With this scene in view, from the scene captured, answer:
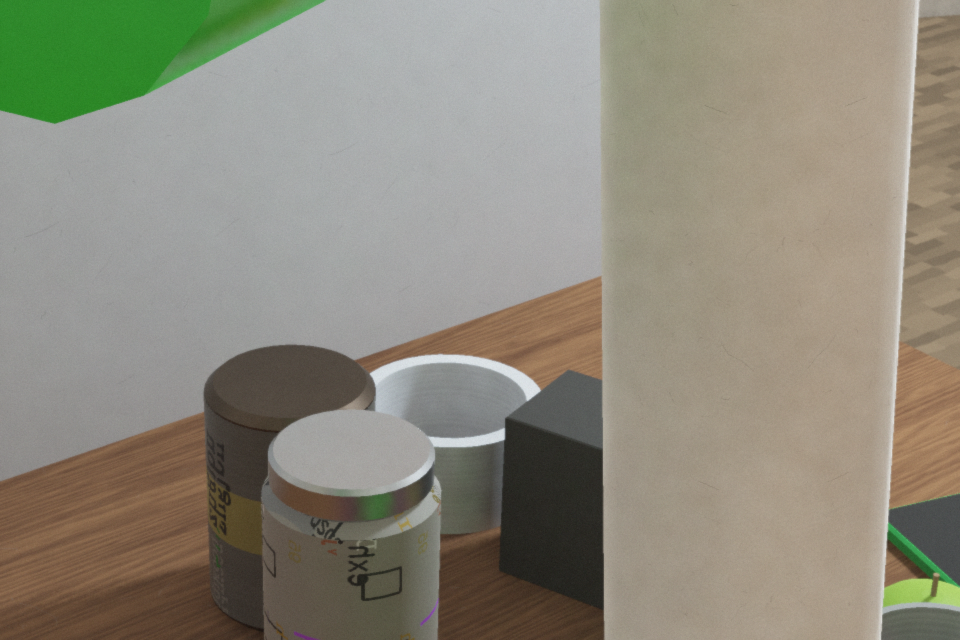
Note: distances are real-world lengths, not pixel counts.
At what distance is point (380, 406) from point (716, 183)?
0.527 metres

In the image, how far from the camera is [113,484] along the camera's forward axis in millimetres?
1016

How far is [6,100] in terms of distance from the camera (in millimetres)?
407

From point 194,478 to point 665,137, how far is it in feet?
1.817

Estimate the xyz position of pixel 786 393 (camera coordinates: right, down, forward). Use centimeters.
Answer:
(8.0, 1.9, 53.9)

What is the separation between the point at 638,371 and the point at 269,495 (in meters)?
0.293

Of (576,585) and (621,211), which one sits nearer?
(621,211)

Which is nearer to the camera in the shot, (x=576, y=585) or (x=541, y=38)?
(x=576, y=585)

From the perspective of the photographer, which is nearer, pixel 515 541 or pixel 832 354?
pixel 832 354

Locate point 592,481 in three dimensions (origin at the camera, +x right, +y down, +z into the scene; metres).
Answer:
(0.049, 0.071, 0.908)

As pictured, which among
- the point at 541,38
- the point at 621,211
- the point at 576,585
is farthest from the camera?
the point at 541,38

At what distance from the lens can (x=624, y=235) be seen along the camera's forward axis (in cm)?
54.3

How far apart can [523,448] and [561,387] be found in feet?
0.133

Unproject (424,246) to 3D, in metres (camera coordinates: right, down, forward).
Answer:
(-0.031, -0.041, 1.142)

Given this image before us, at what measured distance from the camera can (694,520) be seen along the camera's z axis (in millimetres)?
560

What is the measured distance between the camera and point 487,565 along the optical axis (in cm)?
96.3

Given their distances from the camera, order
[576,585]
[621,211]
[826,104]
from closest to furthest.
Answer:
[826,104], [621,211], [576,585]

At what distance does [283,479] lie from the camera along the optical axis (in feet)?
2.611

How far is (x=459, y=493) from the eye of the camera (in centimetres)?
97.6

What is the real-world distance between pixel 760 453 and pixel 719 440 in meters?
0.011

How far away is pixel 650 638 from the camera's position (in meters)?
0.586

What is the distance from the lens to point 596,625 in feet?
3.026

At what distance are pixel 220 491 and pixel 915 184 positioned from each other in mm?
3078
